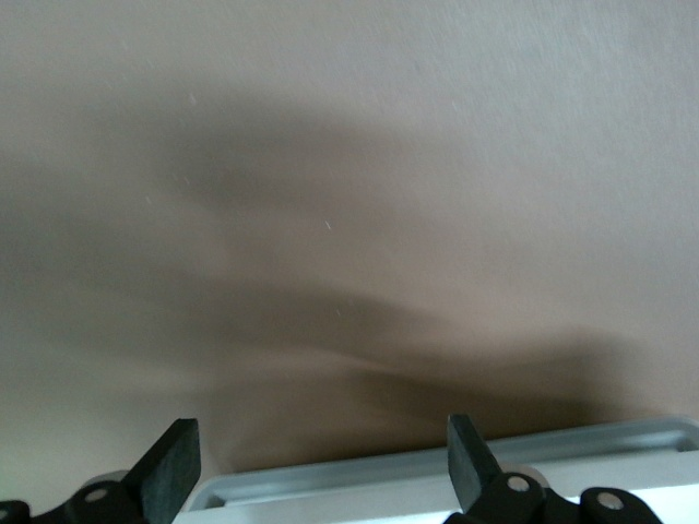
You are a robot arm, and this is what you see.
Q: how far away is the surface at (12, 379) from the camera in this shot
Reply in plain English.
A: The surface at (12, 379) lies at roughly 247mm from the camera.
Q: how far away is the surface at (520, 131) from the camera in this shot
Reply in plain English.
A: The surface at (520, 131) lies at roughly 171mm from the camera.
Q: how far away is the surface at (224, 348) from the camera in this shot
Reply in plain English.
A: The surface at (224, 348) lies at roughly 225mm from the camera.
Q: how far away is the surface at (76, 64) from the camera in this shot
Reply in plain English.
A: The surface at (76, 64) lies at roughly 176mm from the camera.
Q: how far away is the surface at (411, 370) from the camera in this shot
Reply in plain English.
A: The surface at (411, 370) lies at roughly 221mm from the camera.
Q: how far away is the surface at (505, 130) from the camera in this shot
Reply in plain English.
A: The surface at (505, 130) lies at roughly 171mm from the camera.
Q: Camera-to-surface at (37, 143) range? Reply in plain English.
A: From the look of it, the surface at (37, 143) is 190mm from the camera.
